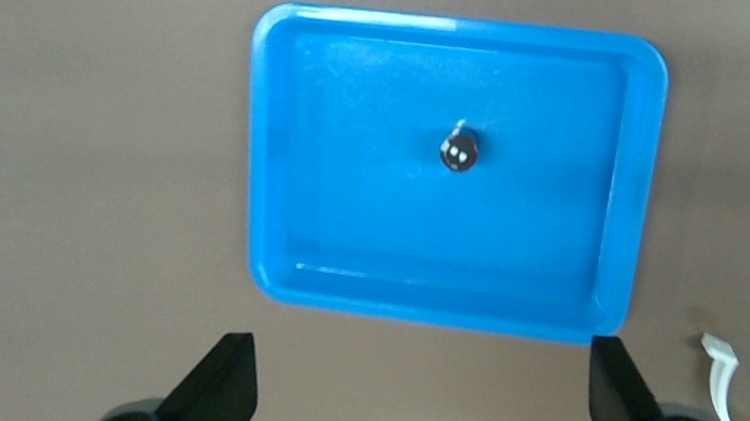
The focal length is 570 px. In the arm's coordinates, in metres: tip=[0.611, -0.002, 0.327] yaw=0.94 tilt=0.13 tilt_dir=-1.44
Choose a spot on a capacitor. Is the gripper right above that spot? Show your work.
Capacitor: pixel (458, 150)
Where the gripper would land: (483, 155)
Error right in the picture ≈ -0.017 m
Error up in the picture ≈ 0.013 m
Picture right, in the arm's axes = (cos(yaw), sin(yaw)) = (cos(0.94), sin(0.94)) = (0.590, 0.808)
Picture up, in the arm's axes = (-sin(yaw), cos(yaw)) = (-0.808, 0.590)
Move = error right × picture right + error up × picture up = -0.017 × (0.590, 0.808) + 0.013 × (-0.808, 0.590) = (-0.021, -0.006) m
New position = tip + move = (0.611, -0.002) + (-0.021, -0.006) = (0.590, -0.008) m
Distance to move = √((-0.021)² + (-0.006)²) = 0.022 m
Lined up (within 0.02 m)? 0.022 ≥ 0.02, so no
